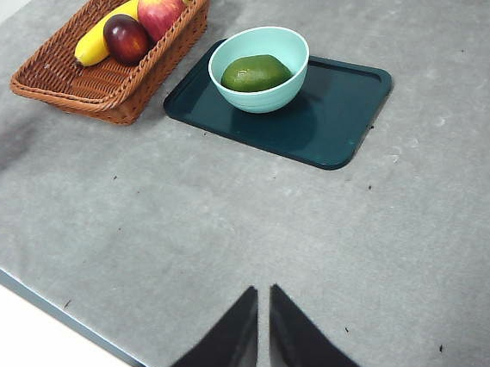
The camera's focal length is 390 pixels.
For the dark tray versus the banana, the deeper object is the banana.
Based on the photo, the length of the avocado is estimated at 8.0cm.
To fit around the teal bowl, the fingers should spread 11.5cm.
